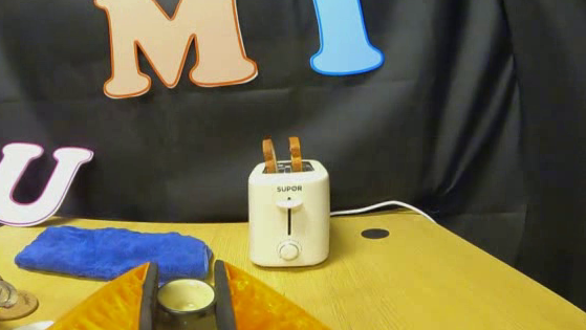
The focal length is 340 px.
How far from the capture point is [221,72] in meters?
0.746

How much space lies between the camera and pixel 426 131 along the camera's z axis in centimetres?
74.5

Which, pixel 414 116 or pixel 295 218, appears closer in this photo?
pixel 295 218

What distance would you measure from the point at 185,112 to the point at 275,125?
21.7 centimetres

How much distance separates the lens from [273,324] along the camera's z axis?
9.8cm

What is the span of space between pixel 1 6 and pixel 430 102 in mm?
1278

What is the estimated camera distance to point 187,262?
47.8 centimetres

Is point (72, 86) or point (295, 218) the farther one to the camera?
point (72, 86)

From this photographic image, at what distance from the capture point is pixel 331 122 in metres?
0.758

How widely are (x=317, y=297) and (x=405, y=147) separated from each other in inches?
17.93

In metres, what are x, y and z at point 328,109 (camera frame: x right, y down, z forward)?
(0.084, -0.139, 0.757)

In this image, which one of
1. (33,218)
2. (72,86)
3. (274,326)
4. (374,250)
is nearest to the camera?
(274,326)

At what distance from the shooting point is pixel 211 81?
748 mm

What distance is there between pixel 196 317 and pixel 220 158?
2.292ft

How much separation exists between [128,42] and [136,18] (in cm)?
7.6

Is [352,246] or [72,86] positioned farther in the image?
[72,86]

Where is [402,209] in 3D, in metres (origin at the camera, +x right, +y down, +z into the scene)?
(0.269, 0.124, 0.790)

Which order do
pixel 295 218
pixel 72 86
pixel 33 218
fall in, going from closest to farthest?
pixel 295 218 < pixel 33 218 < pixel 72 86

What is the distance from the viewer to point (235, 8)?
0.720 m

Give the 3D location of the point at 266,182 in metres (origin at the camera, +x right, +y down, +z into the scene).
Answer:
(-0.038, 0.030, 0.505)

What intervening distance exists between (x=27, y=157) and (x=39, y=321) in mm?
648

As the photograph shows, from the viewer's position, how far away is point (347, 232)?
689mm

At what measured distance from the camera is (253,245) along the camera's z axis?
1.743 ft
